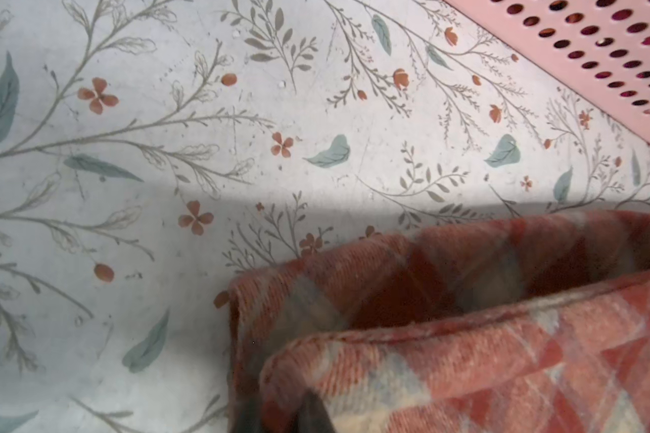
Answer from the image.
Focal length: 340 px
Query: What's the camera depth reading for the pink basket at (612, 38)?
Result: 21.0 cm
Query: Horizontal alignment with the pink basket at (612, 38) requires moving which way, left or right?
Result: right
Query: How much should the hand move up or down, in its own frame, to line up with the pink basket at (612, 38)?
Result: 8.7 cm up
